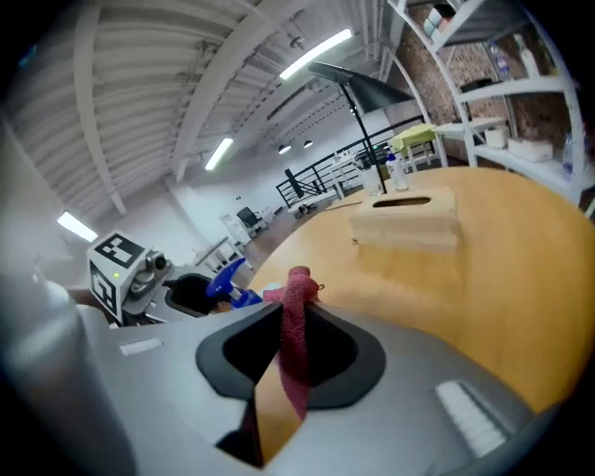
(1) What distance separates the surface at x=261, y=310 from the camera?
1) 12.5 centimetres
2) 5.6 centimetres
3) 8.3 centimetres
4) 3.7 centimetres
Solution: 3)
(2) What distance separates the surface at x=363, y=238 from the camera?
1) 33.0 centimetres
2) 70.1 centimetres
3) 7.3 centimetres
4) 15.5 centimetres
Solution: 1)
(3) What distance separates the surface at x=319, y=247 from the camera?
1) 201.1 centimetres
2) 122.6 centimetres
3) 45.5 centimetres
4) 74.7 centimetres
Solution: 3)
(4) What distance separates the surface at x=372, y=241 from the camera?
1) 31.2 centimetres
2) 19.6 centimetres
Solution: 1)
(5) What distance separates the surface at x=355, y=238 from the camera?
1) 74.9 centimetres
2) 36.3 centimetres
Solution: 2)
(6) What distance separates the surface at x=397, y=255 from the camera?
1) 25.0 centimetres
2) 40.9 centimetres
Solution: 1)
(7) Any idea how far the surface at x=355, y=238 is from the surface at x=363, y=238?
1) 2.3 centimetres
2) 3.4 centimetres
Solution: 2)
